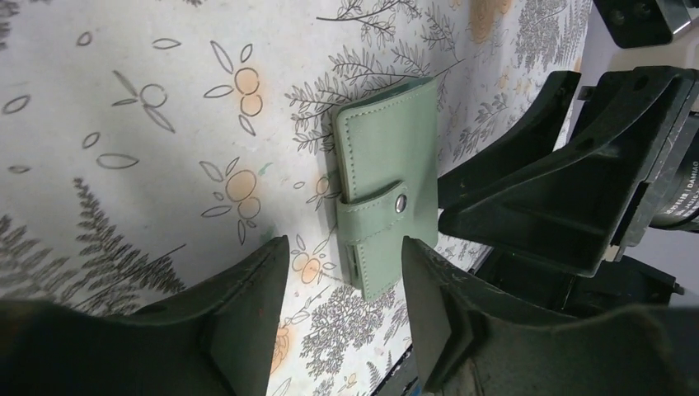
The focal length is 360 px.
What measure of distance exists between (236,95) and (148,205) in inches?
1.78

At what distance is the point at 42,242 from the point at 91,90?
0.04 metres

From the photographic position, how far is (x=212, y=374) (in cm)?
7.0

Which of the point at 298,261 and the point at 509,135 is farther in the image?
the point at 509,135

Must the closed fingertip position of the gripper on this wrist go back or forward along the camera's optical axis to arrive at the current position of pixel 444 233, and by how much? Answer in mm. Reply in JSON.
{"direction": "forward", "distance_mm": 42}

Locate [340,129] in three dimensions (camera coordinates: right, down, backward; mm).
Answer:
(-4, -30, -147)

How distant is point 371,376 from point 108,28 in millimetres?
244

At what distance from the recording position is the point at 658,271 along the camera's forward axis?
0.33 meters

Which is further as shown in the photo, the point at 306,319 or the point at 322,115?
the point at 306,319

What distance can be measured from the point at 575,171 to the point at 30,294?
8.44 inches

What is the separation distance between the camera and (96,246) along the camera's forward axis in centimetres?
9.8

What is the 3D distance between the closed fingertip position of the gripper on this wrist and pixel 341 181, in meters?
0.03

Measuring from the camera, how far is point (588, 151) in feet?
0.53

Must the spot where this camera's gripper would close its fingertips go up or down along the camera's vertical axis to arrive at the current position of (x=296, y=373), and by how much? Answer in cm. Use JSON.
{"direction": "down", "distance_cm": 7.0}

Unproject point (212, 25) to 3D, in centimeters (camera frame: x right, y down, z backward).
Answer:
(-4.3, -5.4, -10.8)

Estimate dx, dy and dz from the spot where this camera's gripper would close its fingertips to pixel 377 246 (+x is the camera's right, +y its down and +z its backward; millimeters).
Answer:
(16, 4, -34)

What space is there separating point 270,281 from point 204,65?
72 mm

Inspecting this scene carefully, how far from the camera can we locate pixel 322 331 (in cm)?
19.2

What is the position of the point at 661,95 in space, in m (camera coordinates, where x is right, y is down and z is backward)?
(0.136, -0.047, -0.154)

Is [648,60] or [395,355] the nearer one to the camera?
[648,60]

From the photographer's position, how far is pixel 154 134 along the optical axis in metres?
0.10

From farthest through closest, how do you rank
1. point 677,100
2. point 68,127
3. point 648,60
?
point 648,60, point 677,100, point 68,127

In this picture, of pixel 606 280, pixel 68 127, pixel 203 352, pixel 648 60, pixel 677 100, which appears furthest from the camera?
pixel 606 280

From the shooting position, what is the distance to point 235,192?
0.13 metres

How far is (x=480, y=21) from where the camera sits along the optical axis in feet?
0.80

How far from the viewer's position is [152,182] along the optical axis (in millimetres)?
106

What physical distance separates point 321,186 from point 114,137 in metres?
0.09
